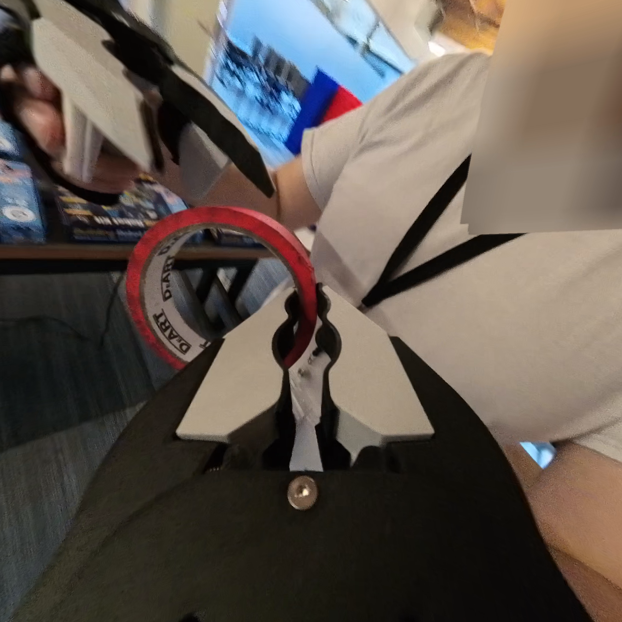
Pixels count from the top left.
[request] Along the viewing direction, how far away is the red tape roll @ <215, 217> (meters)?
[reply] 0.116 m
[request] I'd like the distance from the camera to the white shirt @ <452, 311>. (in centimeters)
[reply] 22.8 cm
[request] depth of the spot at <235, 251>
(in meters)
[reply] 0.947 m
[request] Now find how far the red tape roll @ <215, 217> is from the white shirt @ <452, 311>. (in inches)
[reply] 8.1 in
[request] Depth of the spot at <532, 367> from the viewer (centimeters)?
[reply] 19.7 cm
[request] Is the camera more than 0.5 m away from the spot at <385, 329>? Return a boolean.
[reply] False
